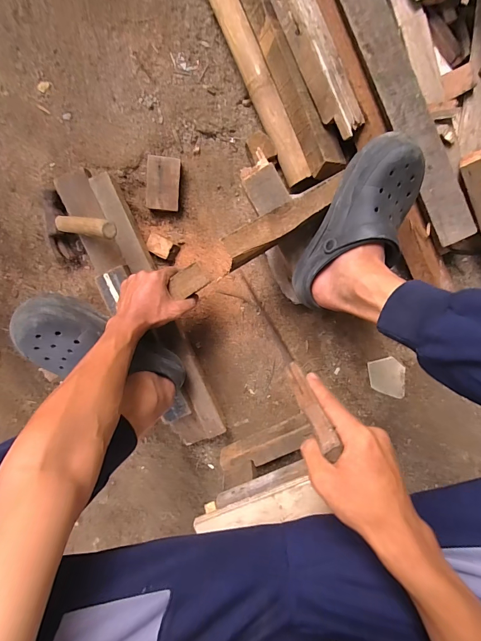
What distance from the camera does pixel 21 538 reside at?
9.43 inches

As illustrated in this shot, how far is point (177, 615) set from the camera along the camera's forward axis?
0.983ft

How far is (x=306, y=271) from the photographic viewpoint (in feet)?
1.751

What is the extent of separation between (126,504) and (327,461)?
637mm

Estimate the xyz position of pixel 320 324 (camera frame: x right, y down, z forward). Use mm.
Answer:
(167, 8, 720)

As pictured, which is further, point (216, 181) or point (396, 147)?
point (216, 181)

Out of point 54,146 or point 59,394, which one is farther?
point 54,146

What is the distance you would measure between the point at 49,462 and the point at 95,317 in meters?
0.258

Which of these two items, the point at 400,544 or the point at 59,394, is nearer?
the point at 400,544

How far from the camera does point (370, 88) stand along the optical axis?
61.1 centimetres

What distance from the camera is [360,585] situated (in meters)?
0.338

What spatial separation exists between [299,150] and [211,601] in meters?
0.658

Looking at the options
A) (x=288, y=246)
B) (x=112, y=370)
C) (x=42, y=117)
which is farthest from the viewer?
(x=42, y=117)

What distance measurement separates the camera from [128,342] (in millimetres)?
452

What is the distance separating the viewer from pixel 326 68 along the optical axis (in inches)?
21.94

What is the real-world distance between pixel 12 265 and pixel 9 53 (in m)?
0.381

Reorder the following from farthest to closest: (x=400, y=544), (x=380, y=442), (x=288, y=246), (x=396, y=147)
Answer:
(x=288, y=246) > (x=396, y=147) > (x=380, y=442) > (x=400, y=544)

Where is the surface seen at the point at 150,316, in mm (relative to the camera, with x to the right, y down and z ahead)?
(-133, -5, 508)

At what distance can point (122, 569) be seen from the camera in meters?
0.322

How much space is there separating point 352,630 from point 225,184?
2.212ft

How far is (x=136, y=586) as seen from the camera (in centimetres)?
31.1

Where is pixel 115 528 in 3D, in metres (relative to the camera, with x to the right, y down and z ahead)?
(-0.283, 0.470, 0.776)

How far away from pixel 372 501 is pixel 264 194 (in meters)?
0.466
